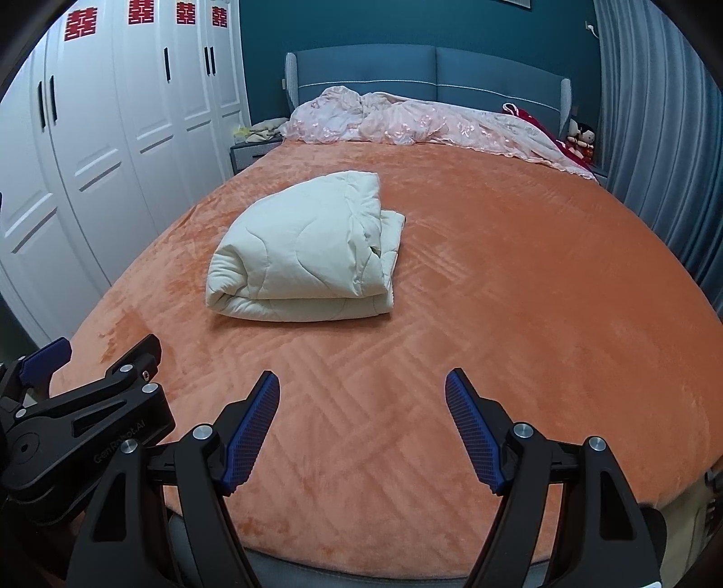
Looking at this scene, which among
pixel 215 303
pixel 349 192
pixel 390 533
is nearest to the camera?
pixel 390 533

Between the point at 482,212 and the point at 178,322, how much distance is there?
67.3 centimetres

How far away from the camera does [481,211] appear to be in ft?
2.010

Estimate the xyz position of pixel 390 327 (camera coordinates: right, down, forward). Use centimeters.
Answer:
(3.4, 2.9, 34.8)

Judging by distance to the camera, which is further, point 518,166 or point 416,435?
point 518,166

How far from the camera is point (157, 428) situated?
0.075 meters

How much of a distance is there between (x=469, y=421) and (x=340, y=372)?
0.224 meters

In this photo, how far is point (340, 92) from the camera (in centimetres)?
129.6

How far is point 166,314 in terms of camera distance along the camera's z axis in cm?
38.4

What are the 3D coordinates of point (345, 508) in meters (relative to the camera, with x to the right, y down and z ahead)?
(-0.015, 0.177, 0.197)

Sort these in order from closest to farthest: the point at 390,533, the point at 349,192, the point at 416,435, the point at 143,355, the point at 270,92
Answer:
the point at 143,355 < the point at 390,533 < the point at 416,435 < the point at 349,192 < the point at 270,92

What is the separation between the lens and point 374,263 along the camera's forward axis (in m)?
0.308

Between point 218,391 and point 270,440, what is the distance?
9.4cm

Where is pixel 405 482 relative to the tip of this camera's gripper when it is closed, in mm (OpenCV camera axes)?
(37, 123, 84)

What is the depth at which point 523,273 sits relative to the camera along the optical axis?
0.435 m

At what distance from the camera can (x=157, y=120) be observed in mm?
907

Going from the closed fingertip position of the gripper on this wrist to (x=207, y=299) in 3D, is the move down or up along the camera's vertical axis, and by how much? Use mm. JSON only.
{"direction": "up", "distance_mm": 43}

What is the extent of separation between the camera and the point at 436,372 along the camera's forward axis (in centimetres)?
29.8

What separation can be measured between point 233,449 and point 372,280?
25.7cm

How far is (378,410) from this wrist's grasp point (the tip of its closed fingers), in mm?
155

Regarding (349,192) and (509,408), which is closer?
(509,408)

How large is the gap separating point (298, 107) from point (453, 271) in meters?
1.520

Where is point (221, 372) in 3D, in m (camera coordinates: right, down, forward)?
(-0.176, 0.084, 0.311)

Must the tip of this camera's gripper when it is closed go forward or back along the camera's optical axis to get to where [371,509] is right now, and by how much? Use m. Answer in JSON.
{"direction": "forward", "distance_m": 0.067}

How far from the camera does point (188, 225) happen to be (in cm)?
61.9

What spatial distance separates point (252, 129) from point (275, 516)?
212.9cm

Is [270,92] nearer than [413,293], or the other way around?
[413,293]
